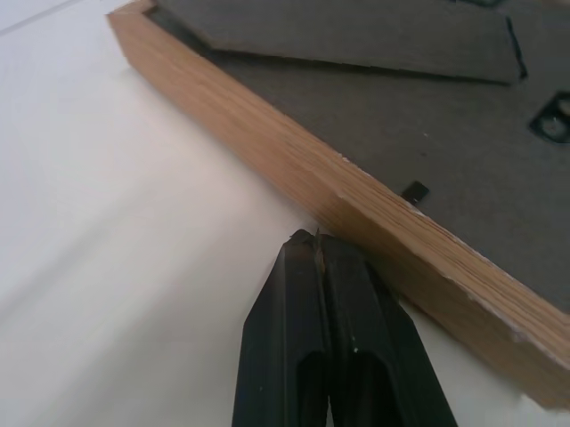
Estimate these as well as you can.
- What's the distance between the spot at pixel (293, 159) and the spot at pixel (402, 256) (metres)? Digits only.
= 0.03
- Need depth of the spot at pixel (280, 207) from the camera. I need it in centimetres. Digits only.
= 11
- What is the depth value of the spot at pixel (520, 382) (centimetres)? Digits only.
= 8
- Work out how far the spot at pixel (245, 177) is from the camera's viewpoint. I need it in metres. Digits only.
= 0.11
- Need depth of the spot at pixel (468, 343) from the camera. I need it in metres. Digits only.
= 0.08
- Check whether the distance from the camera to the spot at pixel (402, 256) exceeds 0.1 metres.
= No.
